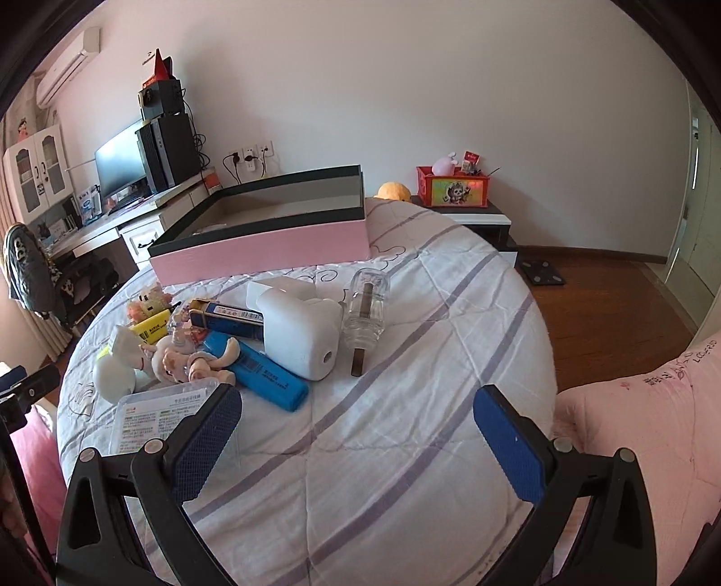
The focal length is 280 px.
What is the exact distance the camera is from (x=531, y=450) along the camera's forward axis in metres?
0.062

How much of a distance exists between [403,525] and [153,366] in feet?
0.640

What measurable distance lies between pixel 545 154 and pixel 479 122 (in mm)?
460

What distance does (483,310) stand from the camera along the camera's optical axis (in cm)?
20.9

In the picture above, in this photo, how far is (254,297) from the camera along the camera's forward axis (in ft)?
0.689

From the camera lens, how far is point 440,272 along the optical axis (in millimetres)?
257

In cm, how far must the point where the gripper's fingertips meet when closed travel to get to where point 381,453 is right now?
4.3

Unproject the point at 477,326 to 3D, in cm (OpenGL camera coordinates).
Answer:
(9.3, -1.3, -19.7)

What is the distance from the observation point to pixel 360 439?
14.3cm

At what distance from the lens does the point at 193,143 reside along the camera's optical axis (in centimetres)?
109.2

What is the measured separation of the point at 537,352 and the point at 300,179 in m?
0.444

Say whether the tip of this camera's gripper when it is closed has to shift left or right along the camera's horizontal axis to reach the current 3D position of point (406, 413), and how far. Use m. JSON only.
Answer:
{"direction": "right", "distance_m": 0.029}

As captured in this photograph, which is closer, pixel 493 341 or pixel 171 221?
pixel 493 341

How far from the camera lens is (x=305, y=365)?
0.165 m

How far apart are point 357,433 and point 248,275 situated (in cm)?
22.6

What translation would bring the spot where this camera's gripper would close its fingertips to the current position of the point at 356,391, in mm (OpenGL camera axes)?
(0, -15, -39)

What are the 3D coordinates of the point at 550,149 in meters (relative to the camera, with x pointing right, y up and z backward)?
(1.125, 0.919, -1.105)

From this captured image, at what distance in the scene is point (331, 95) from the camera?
1049 mm

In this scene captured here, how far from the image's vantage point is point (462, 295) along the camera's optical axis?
22.7 centimetres

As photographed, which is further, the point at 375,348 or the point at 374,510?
the point at 375,348

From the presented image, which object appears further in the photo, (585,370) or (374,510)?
(585,370)

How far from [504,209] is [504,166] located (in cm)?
26.6

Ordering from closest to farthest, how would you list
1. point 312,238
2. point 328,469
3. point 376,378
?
point 328,469, point 376,378, point 312,238

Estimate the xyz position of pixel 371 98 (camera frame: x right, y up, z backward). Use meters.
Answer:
(0.079, 1.016, -1.056)

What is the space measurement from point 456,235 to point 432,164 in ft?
3.916

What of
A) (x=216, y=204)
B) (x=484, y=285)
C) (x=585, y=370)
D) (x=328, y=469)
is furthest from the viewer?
(x=585, y=370)

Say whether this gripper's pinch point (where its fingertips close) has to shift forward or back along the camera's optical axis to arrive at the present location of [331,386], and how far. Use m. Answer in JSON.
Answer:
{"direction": "forward", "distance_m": 0.045}
